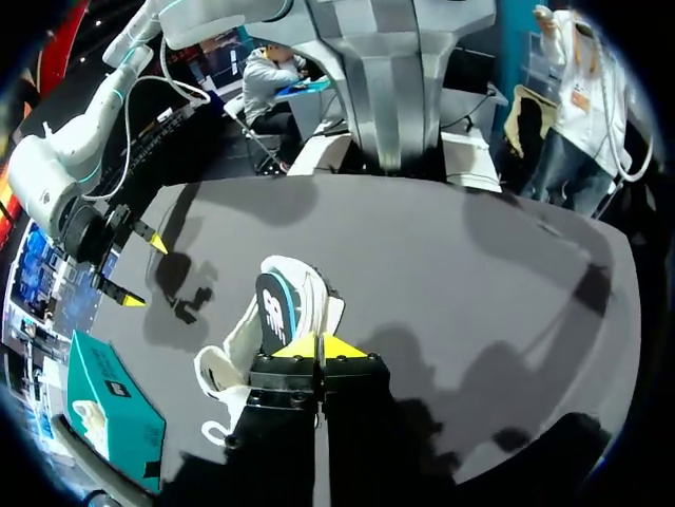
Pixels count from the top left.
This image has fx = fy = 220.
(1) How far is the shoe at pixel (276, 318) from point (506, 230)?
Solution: 382 mm
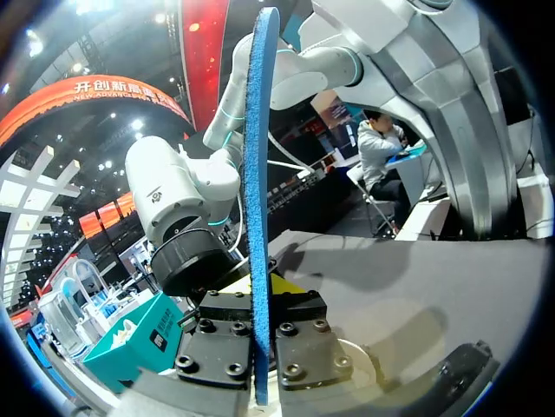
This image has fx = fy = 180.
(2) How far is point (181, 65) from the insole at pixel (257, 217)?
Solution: 5019 mm
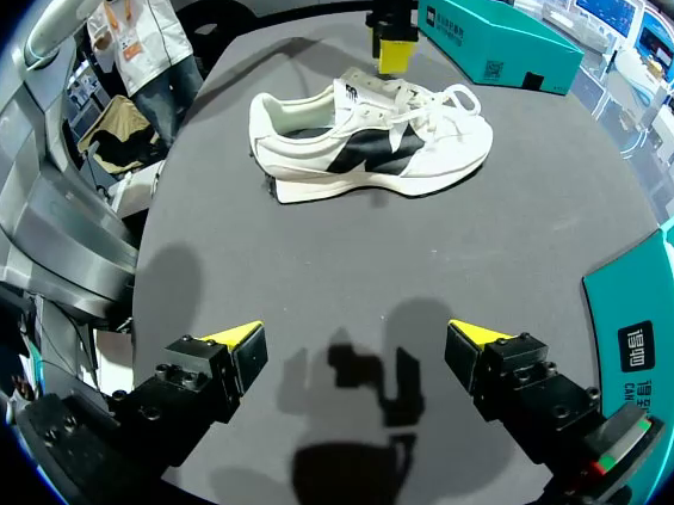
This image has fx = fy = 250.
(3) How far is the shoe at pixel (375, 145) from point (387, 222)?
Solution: 86 mm
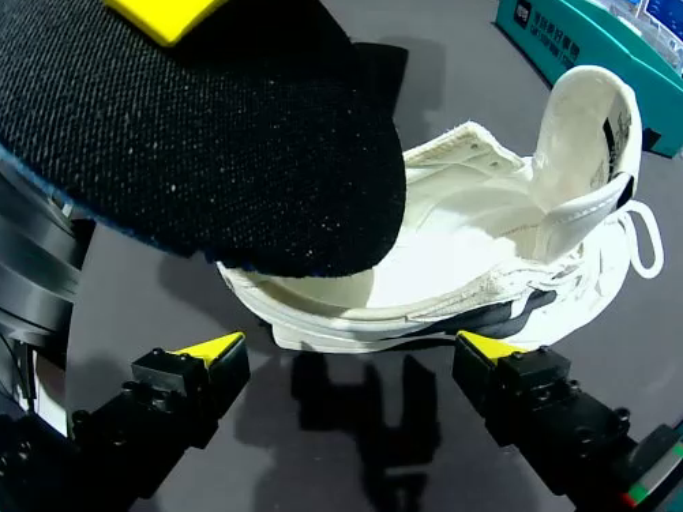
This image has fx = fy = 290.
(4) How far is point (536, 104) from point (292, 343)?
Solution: 399 mm
